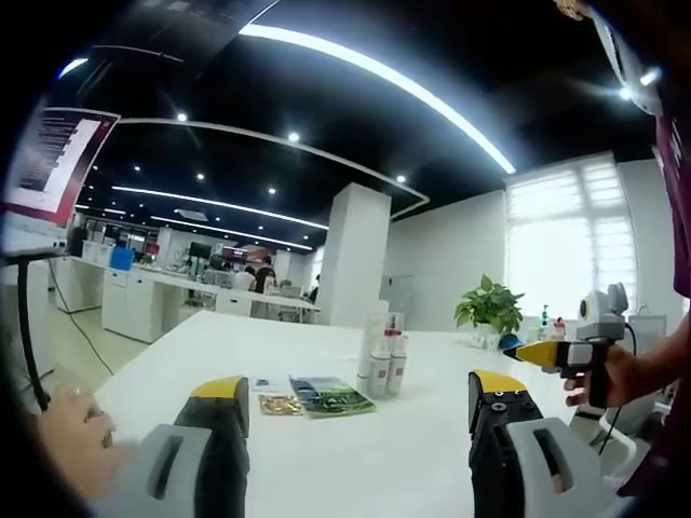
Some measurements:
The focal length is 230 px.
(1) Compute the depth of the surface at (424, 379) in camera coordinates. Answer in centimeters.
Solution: In this image, the depth of the surface at (424, 379) is roughly 51 centimeters.
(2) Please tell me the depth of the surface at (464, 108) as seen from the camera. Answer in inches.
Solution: The surface at (464, 108) appears at a camera distance of 62 inches.
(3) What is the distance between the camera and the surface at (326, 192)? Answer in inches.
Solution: The z-distance from the camera to the surface at (326, 192) is 152 inches.
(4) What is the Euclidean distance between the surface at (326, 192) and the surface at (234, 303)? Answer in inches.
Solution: Measured point to point, the surface at (326, 192) and the surface at (234, 303) are 100 inches apart.
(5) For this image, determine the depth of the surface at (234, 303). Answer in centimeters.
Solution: In this image, the depth of the surface at (234, 303) is roughly 219 centimeters.
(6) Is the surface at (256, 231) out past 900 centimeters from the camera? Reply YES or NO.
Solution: NO.
